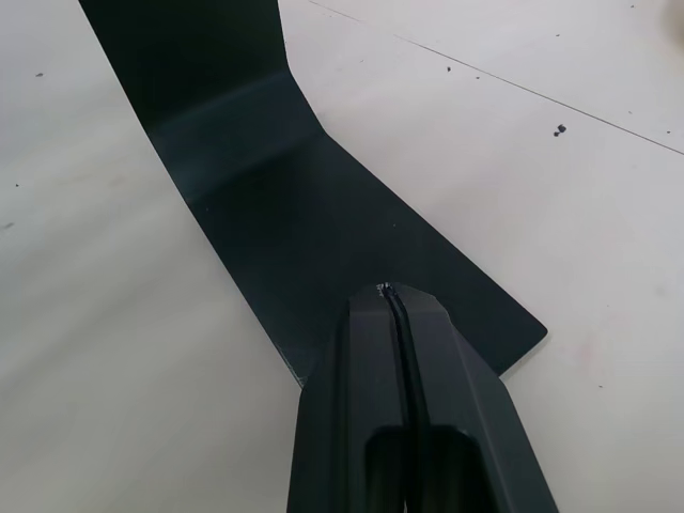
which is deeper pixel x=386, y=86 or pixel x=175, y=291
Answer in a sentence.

Depth comparison of pixel x=386, y=86 and pixel x=175, y=291: the farther is pixel x=386, y=86.

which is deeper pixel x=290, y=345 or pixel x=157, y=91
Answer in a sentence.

Depth comparison of pixel x=290, y=345 and pixel x=157, y=91: the farther is pixel x=157, y=91.

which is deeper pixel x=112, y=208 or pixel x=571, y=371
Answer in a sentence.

Depth comparison of pixel x=112, y=208 and pixel x=571, y=371: the farther is pixel x=112, y=208.

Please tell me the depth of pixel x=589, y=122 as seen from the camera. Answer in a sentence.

From the lens, pixel x=589, y=122 is about 5.5 inches away.

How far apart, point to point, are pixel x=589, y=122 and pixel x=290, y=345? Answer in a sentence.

Taking depth into account, pixel x=589, y=122 and pixel x=290, y=345 are 4.9 inches apart.

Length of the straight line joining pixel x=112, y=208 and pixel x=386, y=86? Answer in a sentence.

A string stretched from pixel x=112, y=208 to pixel x=386, y=86 would measure 4.1 inches.

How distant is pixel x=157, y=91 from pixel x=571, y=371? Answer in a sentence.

The distance of pixel x=571, y=371 from pixel x=157, y=91 is about 5.1 inches.

